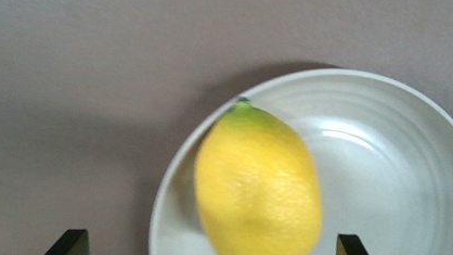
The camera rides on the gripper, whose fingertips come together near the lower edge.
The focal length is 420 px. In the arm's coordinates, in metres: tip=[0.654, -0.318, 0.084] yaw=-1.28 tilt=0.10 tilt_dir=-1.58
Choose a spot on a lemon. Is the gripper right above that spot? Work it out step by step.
Lemon: at (256, 179)
Spot straight below the gripper: (211, 224)
Offset right in the image: about 0.021 m
Offset up in the image: about 0.022 m
Image right, in the arm's axes = (cos(yaw), sin(yaw)) = (cos(-1.28), sin(-1.28)) = (0.287, -0.958)
Image up, in the arm's axes = (-sin(yaw), cos(yaw)) = (0.958, 0.287)
Move = offset right * image right + offset up * image up = 0.021 * (0.287, -0.958) + 0.022 * (0.958, 0.287) = (0.027, -0.014) m
New position = tip + move = (0.654, -0.318) + (0.027, -0.014) = (0.681, -0.332) m
Length of the move = sqrt(0.027^2 + (-0.014)^2) = 0.030 m
Lined up (within 0.02 m)? 0.030 >= 0.02, so no
